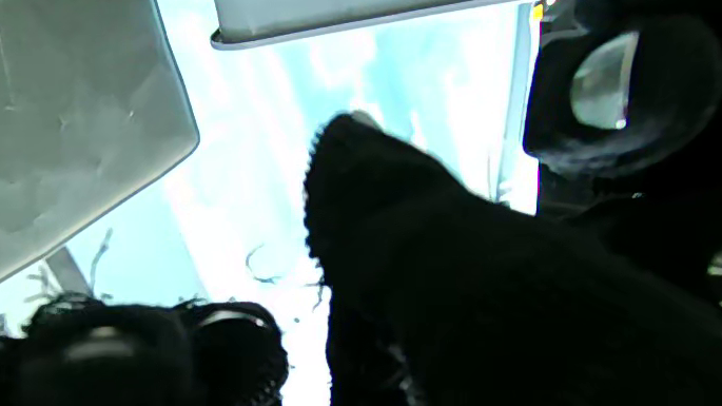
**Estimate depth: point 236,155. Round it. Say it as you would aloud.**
fifty-nine centimetres

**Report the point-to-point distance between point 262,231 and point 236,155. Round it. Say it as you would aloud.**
nine centimetres

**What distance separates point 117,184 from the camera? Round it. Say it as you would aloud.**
forty-seven centimetres

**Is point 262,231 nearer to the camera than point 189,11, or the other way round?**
point 189,11

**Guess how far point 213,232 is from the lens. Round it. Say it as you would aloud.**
fifty-seven centimetres

